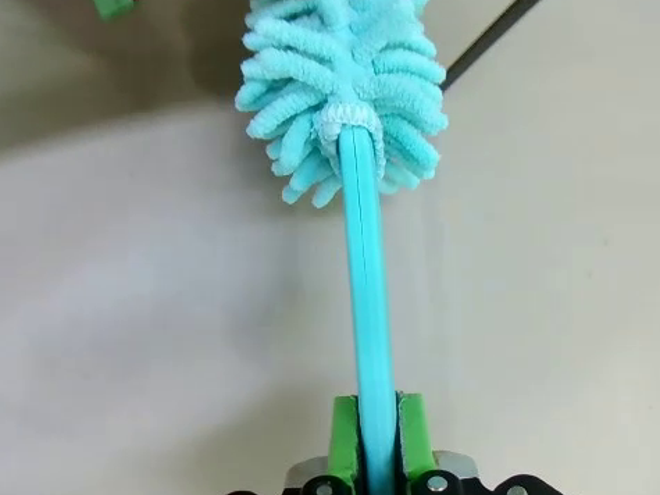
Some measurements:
How far away from the viewer does the teal fluffy duster @ (343, 59) sit (centimetres)?
=> Depth: 13.8 centimeters.
If I drew a straight line from the teal fluffy duster @ (343, 59) to the spot at (420, 295), how long would it be (centimetres)?
=> Roughly 14.2 centimeters.
Can you see whether the spot at (39, 220) or the spot at (638, 490) is farther from the camera?
=> The spot at (638, 490), it's more distant.
The spot at (528, 91) is how far from the camera (centimetres)?
=> The spot at (528, 91) sits about 28.9 centimeters away.
Straight-line distance, the spot at (512, 323) to the spot at (525, 249) (centimetres)?
=> It's about 4.3 centimeters.
What's the camera depth reading for the spot at (525, 249) (centimetres)?
=> Approximately 26.9 centimeters.
